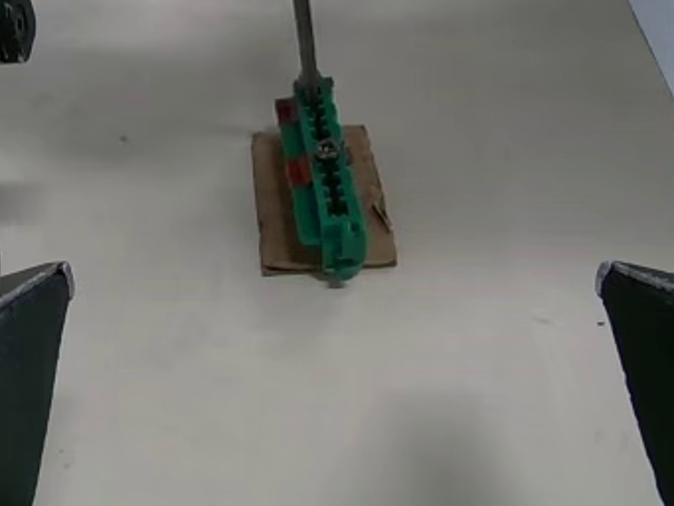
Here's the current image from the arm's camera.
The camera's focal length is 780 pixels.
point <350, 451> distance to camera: 137 millimeters
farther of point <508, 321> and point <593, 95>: point <593, 95>
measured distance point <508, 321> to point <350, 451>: 41 millimeters
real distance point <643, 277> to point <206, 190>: 102 millimeters
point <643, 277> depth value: 97 millimeters
